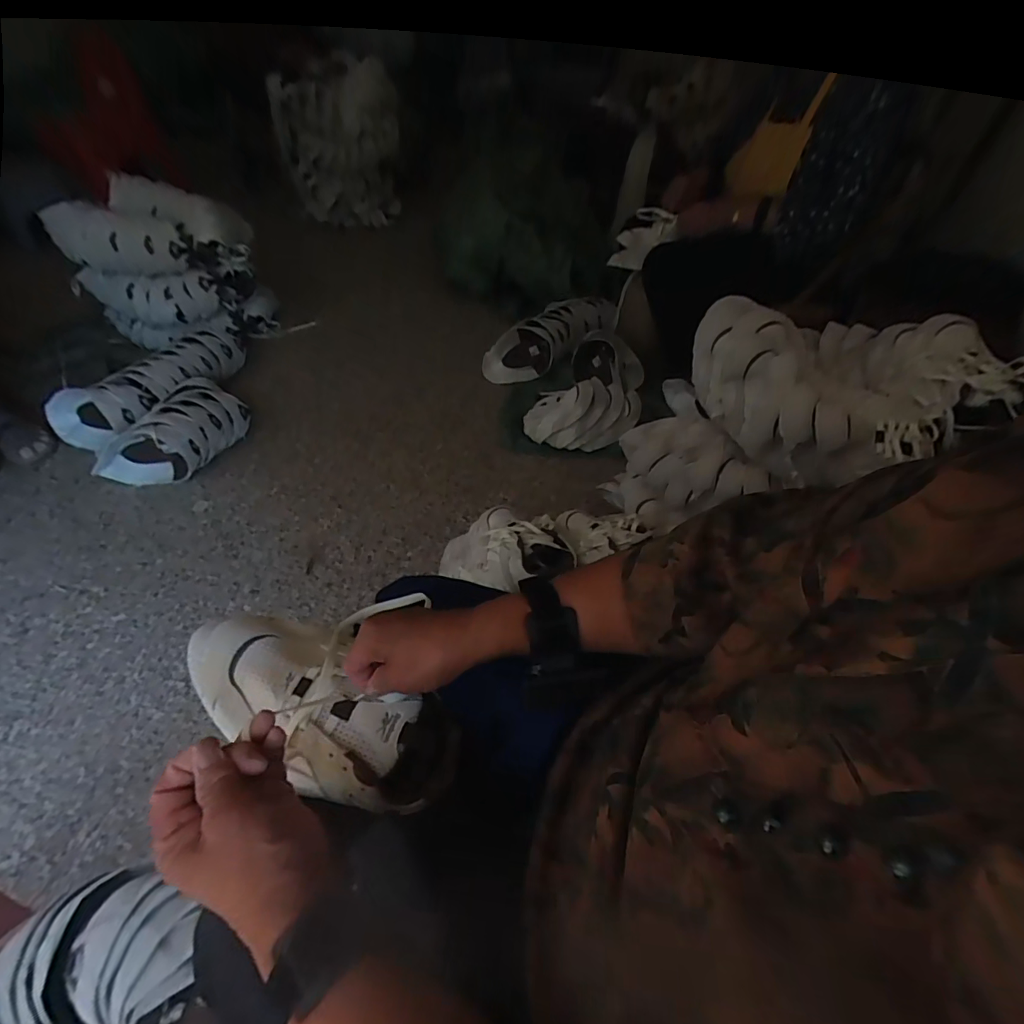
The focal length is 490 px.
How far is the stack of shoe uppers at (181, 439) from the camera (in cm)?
117.0
